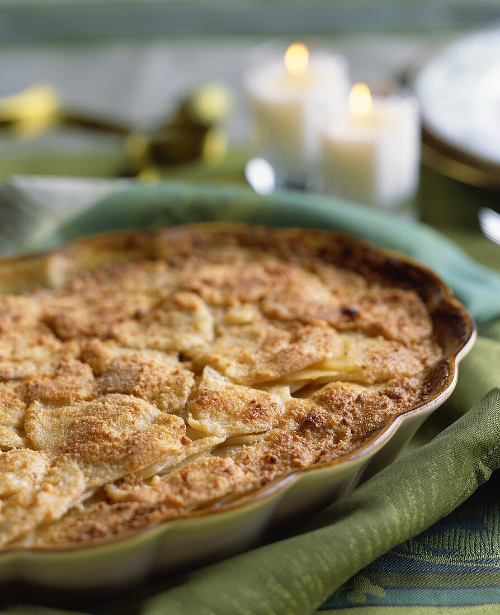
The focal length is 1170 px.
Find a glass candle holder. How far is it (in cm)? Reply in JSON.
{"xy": [293, 105], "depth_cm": 58.1}
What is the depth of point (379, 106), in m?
0.562
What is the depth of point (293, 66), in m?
0.604
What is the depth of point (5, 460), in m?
0.386
